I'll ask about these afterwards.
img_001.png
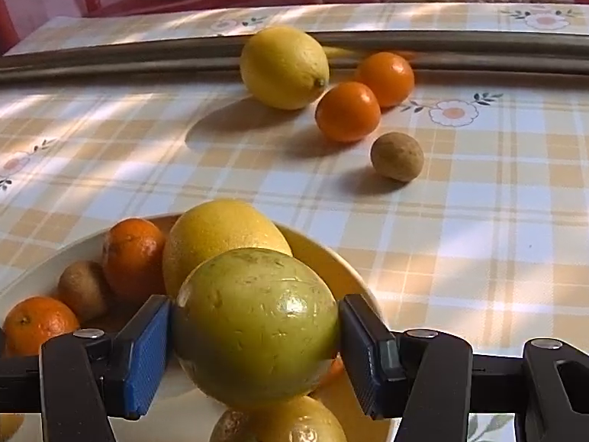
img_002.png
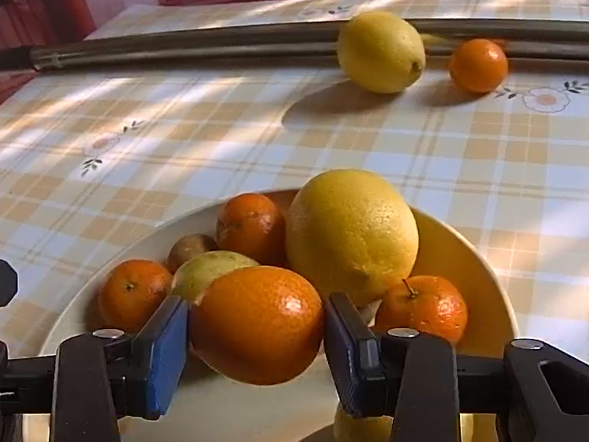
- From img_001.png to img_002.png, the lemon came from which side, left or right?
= left
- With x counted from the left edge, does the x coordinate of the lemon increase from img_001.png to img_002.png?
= yes
